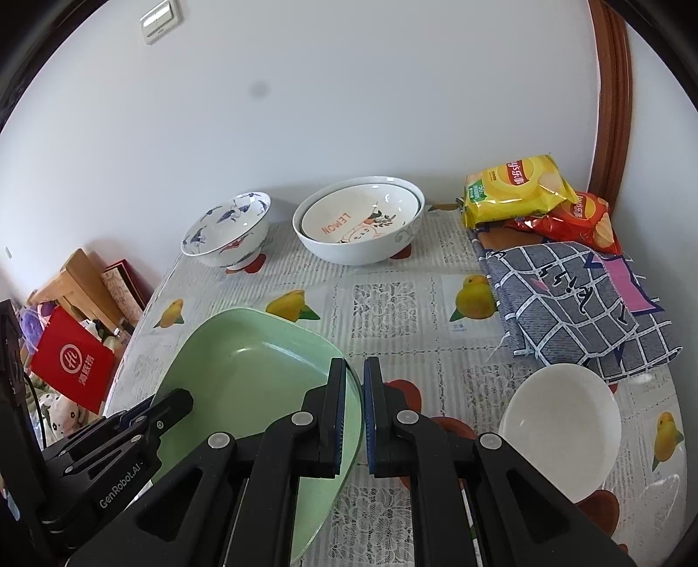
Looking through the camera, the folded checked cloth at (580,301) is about 9 inches away.
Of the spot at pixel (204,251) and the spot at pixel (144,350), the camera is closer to the spot at pixel (144,350).
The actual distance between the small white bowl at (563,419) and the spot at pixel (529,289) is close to 6 inches.
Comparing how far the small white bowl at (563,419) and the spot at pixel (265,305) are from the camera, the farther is the spot at pixel (265,305).
